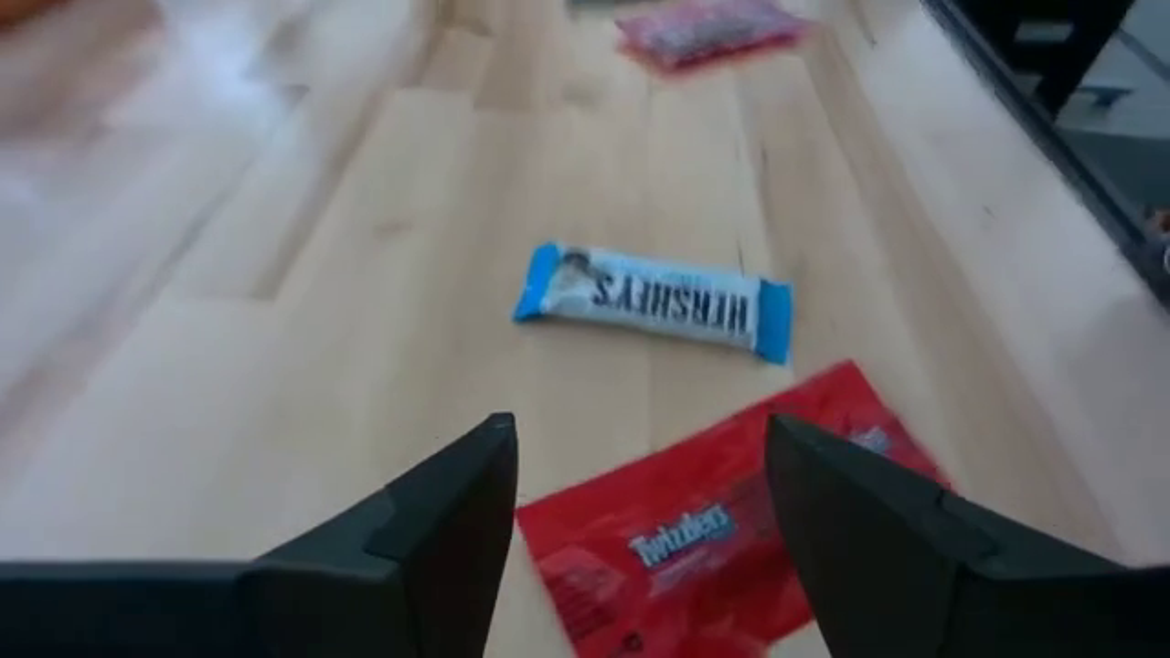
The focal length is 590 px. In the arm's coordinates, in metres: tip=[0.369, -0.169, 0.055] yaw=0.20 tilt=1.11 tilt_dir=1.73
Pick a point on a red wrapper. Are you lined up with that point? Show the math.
Red wrapper: at (655, 547)
Where the gripper would land if lowered vertically: (620, 546)
Error right in the picture ~ 0.009 m
Error up in the picture ~ -0.001 m
Picture right, in the arm's axes = (cos(yaw), sin(yaw)) = (cos(0.20), sin(0.20)) = (0.980, 0.199)
Picture up, in the arm's axes = (-sin(yaw), cos(yaw)) = (-0.199, 0.980)
Move = error right * picture right + error up * picture up = 0.009 * (0.980, 0.199) + (-0.001) * (-0.199, 0.980) = (0.009, 0.001) m
Target = tip + move = (0.369, -0.169) + (0.009, 0.001) = (0.378, -0.168) m
Distance to move = sqrt(0.009**2 + 0.001**2) = 0.009 m
Lined up (within 0.02 m)? 0.009 < 0.02, so yes
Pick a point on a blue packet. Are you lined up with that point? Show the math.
Blue packet: at (591, 284)
Where the gripper would land if lowered vertically: (620, 546)
Error right in the picture ~ -0.007 m
Error up in the picture ~ 0.087 m
Picture right, in the arm's axes = (cos(yaw), sin(yaw)) = (cos(0.20), sin(0.20)) = (0.980, 0.199)
Picture up, in the arm's axes = (-sin(yaw), cos(yaw)) = (-0.199, 0.980)
Move = error right * picture right + error up * picture up = -0.007 * (0.980, 0.199) + 0.087 * (-0.199, 0.980) = (-0.024, 0.084) m
Target = tip + move = (0.369, -0.169) + (-0.024, 0.084) = (0.345, -0.085) m
Distance to move = sqrt((-0.024)**2 + 0.084**2) = 0.087 m
Lined up (within 0.02 m)? 0.087 >= 0.02, so no
